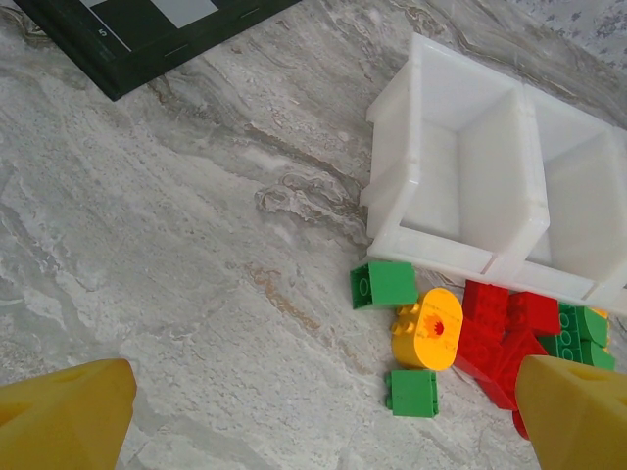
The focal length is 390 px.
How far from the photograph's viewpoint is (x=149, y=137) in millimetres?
283

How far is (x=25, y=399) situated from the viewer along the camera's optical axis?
0.232 feet

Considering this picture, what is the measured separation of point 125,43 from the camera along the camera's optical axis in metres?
0.26

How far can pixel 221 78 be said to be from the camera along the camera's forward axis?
1.058 feet

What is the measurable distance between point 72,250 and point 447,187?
1.050 feet

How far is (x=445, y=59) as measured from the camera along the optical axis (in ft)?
1.05

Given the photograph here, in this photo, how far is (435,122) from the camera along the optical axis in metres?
0.40

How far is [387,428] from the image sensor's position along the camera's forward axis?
28.3 centimetres

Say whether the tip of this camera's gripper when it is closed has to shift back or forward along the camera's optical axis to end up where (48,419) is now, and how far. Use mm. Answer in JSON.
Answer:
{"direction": "back", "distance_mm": 27}

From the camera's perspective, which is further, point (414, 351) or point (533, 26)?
point (533, 26)

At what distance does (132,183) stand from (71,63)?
103mm

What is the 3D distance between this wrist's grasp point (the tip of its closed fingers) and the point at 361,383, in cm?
21.0

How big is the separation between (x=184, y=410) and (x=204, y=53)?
278mm

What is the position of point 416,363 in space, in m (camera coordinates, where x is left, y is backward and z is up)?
(-0.073, -0.281, -0.094)

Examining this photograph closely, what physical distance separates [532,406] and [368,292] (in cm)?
20.0

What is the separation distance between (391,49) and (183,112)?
0.24 m

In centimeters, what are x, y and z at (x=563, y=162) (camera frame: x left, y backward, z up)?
(-26.7, -41.4, 8.0)

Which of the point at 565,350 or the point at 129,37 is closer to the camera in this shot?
the point at 129,37

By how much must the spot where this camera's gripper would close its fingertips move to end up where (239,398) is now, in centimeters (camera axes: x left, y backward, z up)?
(5.3, -15.9, -7.2)

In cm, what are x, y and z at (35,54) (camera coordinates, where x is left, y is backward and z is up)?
(20.1, -27.1, 12.9)

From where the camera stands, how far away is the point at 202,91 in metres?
0.31

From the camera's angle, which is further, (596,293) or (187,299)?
(596,293)

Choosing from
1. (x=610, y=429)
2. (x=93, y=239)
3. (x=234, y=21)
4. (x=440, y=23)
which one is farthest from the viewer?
(x=440, y=23)

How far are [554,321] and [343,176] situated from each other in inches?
8.96

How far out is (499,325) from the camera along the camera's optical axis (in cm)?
32.5

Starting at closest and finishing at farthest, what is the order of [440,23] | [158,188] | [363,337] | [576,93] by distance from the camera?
[158,188] < [363,337] < [440,23] < [576,93]

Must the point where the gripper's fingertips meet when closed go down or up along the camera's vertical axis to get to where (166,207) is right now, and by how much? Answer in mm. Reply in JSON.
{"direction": "up", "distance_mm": 55}
